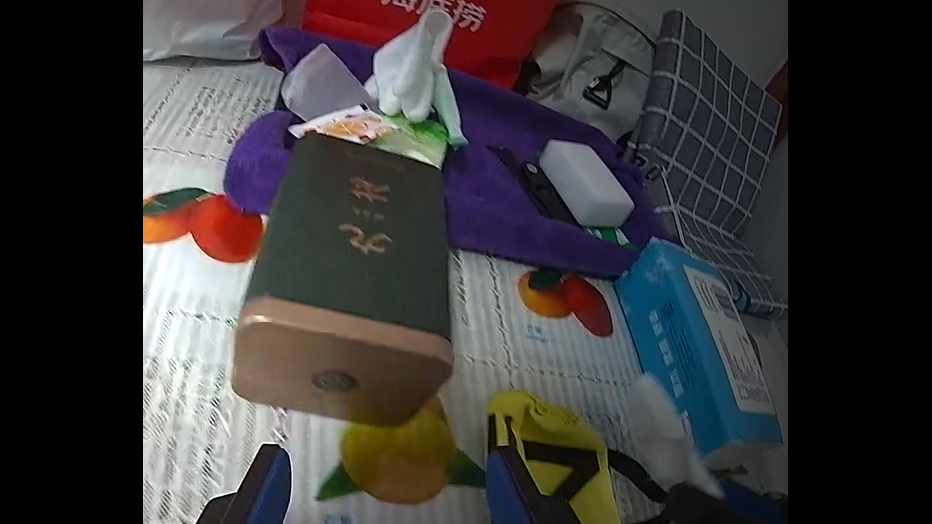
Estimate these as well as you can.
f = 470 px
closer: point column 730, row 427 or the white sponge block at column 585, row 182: point column 730, row 427
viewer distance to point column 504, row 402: 22.8 cm
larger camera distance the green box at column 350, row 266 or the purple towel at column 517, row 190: the purple towel
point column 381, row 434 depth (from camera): 19.5 cm
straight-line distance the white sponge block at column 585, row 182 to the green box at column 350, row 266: 25.6 cm
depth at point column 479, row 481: 20.0 cm
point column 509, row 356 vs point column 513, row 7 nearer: point column 509, row 356
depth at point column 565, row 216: 38.4 cm
